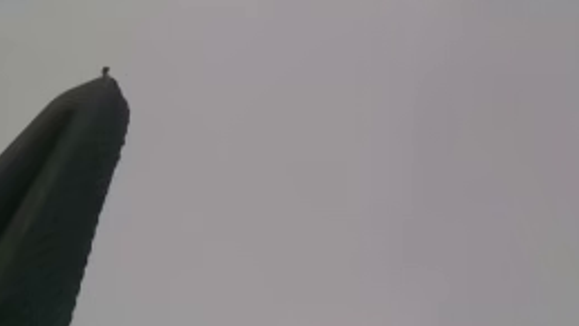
Operator: What depth would a depth sensor at the camera report for point (155, 159)?
Robot: 35.0 cm.
Operator: How far apart, point to point, are point (135, 173) and point (157, 146)?
Robot: They're about 2.0 cm apart.
Operator: At what distance from the camera does point (36, 231) appear?
Robot: Around 9.4 cm.
Operator: How far into the scene is point (432, 81), counting from the camera?
Robot: About 38.1 cm from the camera.
Operator: Please report the distance between the lens and point (157, 146).
Robot: Looks like 35.6 cm.
